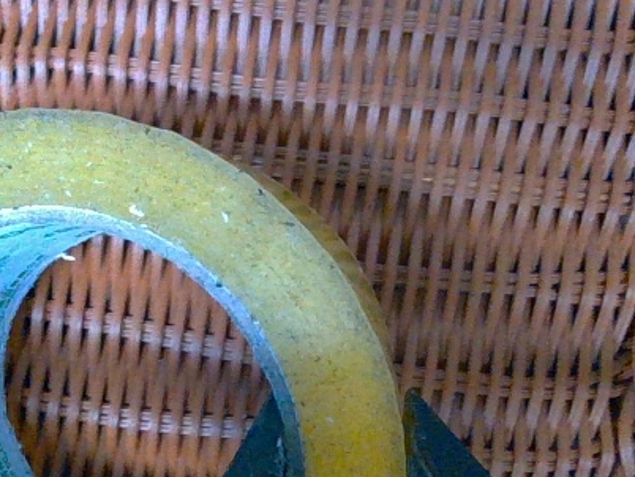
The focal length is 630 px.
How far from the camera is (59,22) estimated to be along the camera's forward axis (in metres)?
0.149

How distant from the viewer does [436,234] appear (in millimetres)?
152

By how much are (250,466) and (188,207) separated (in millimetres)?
36

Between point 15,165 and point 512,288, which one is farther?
point 512,288

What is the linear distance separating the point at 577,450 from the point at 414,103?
0.298 ft

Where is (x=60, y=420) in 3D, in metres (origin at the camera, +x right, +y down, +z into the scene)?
(-0.063, 0.045, 0.149)

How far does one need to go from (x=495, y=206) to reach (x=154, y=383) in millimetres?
92

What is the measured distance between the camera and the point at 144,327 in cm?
15.0

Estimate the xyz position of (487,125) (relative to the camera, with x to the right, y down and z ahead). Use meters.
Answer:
(0.040, -0.026, 0.152)

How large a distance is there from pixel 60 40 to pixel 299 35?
0.057 metres

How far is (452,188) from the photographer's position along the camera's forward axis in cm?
15.2

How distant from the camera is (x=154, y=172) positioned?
0.289 ft

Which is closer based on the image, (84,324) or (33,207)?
(33,207)

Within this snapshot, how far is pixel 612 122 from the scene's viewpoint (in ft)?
0.502

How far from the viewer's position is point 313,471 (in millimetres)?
87

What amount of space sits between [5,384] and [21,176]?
0.265 ft

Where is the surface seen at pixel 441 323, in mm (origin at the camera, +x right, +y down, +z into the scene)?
(29, 20, 152)

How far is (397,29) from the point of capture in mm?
152

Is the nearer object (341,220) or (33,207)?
(33,207)

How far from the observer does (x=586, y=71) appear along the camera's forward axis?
153 millimetres
